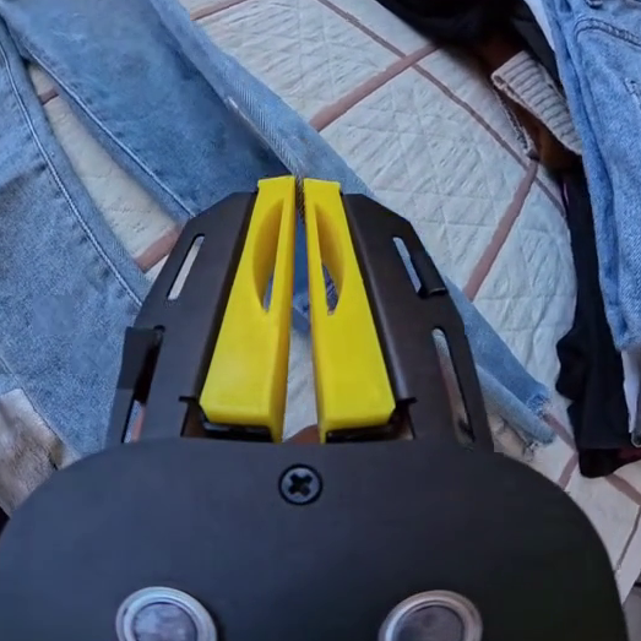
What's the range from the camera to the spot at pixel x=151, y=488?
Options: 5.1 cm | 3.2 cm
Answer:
5.1 cm
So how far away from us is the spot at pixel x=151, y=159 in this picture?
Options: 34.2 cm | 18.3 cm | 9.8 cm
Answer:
18.3 cm
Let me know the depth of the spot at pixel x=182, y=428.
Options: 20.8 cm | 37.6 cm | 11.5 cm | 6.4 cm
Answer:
6.4 cm
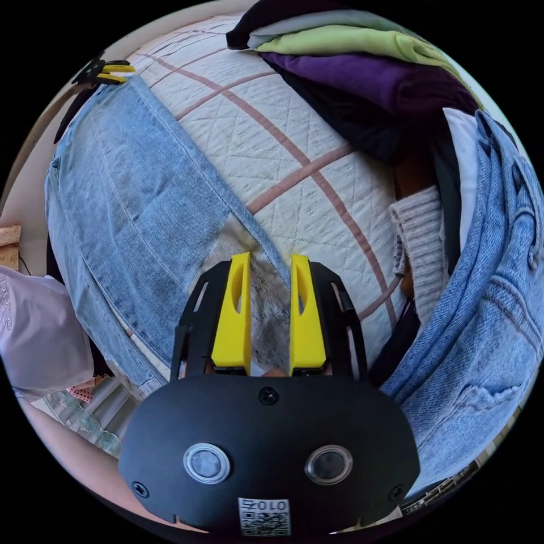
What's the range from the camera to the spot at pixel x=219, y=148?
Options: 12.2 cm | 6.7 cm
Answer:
12.2 cm
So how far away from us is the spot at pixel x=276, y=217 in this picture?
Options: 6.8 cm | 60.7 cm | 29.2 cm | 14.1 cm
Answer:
14.1 cm
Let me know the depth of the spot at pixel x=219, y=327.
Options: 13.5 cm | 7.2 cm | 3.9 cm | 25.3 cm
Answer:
7.2 cm
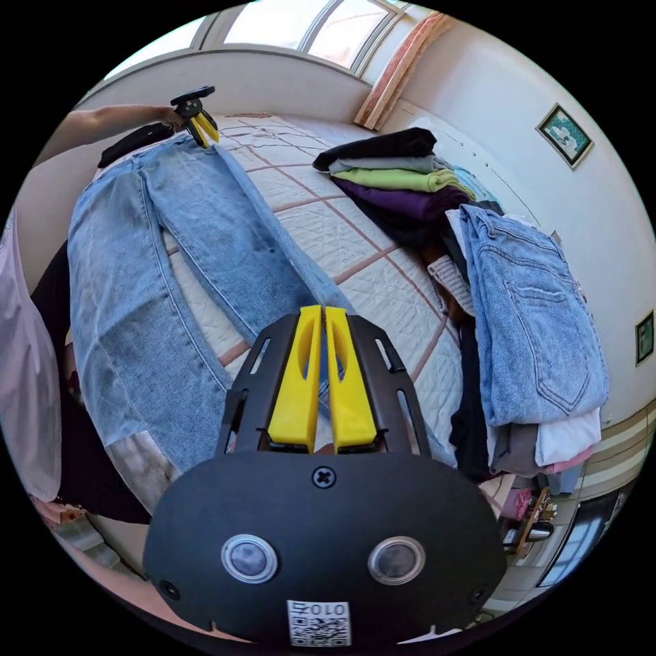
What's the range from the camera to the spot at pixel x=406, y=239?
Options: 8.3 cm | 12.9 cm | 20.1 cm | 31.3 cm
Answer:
31.3 cm
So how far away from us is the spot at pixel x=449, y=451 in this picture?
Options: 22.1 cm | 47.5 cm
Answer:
22.1 cm
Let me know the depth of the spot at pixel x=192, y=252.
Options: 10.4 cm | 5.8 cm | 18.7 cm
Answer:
18.7 cm
